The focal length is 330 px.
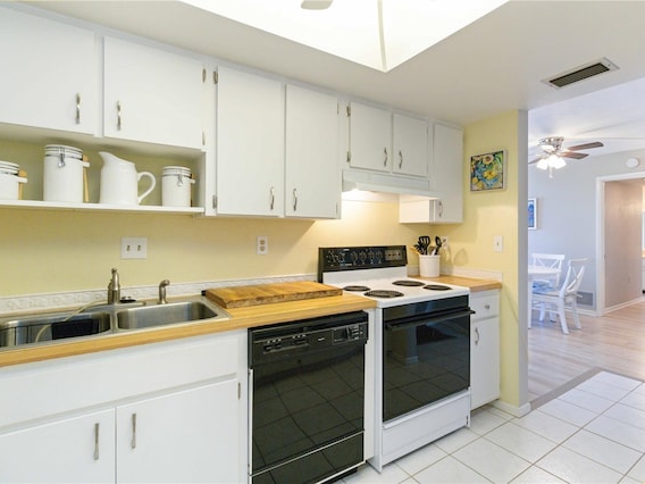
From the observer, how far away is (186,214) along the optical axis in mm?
1887

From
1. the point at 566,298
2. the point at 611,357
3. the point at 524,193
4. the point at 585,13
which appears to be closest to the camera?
the point at 585,13

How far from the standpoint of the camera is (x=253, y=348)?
4.85 feet

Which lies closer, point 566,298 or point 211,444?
point 211,444

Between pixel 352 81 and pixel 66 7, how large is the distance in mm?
1354

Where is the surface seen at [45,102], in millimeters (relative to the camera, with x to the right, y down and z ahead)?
(-1119, -565, 1409)

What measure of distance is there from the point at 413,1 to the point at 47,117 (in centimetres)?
177

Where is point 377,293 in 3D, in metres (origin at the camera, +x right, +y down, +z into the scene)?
(0.34, 0.31, 2.01)

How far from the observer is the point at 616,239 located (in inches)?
214

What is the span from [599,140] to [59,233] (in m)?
5.71

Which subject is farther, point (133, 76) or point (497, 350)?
point (497, 350)

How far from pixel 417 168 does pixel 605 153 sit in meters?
4.62

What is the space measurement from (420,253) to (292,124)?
152cm

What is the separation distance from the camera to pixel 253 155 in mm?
1851

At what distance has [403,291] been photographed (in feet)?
6.98

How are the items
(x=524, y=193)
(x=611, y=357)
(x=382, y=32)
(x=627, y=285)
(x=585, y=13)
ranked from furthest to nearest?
1. (x=627, y=285)
2. (x=611, y=357)
3. (x=524, y=193)
4. (x=382, y=32)
5. (x=585, y=13)

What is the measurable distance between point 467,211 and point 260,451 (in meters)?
2.26

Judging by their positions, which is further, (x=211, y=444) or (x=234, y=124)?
(x=234, y=124)

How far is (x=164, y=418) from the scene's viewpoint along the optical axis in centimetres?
134

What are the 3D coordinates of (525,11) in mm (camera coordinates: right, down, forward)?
(843, -953, 1346)

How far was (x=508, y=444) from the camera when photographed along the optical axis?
2.01m

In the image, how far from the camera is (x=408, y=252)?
285 cm

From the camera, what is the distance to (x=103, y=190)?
5.23ft
